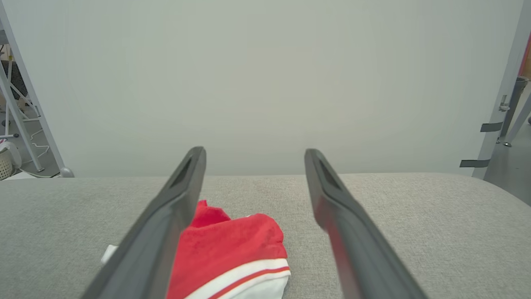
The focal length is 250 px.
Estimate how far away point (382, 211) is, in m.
0.326
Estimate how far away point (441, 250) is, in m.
0.263
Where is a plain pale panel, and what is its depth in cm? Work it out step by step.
Pixel: (252, 52)
Edge pixels: (25, 63), (506, 63)
Size in the image = 506 - 25 = 481 px
True size ≈ 109.4 cm
Depth = focal length * true size / size in the image = 250 * 109.4 / 481 = 56.9 cm
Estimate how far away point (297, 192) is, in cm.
37.7
